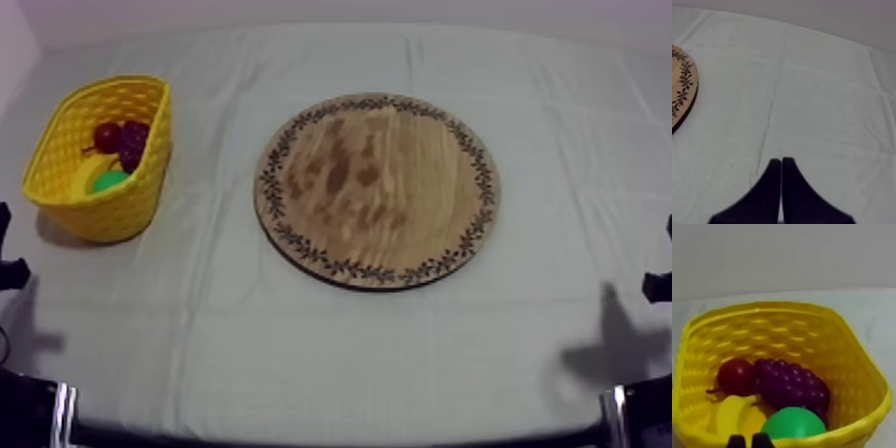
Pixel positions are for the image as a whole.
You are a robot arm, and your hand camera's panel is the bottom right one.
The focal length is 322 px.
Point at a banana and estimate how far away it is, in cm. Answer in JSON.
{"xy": [734, 413], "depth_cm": 36.5}
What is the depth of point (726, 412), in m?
0.37
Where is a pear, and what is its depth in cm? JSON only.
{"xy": [793, 425], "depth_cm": 29.6}
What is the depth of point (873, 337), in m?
0.51
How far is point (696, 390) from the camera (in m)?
0.36
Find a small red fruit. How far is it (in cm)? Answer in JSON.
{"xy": [735, 374], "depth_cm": 39.4}
